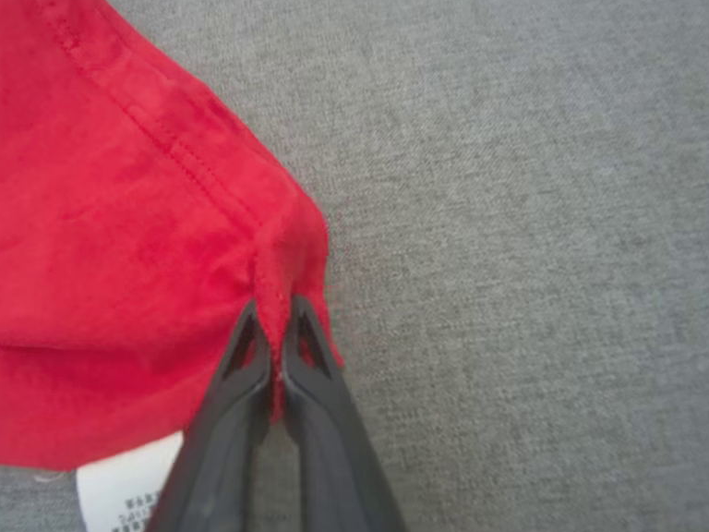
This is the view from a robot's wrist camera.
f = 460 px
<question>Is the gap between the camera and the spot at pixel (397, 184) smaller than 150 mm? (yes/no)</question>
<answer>yes</answer>
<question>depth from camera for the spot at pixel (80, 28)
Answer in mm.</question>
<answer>133</answer>
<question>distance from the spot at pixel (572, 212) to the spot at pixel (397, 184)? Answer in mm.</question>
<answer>39</answer>
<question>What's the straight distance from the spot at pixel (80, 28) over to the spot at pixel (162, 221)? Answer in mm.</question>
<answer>79</answer>
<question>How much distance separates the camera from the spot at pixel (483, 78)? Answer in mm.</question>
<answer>126</answer>
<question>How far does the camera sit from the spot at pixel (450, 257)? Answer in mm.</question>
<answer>104</answer>
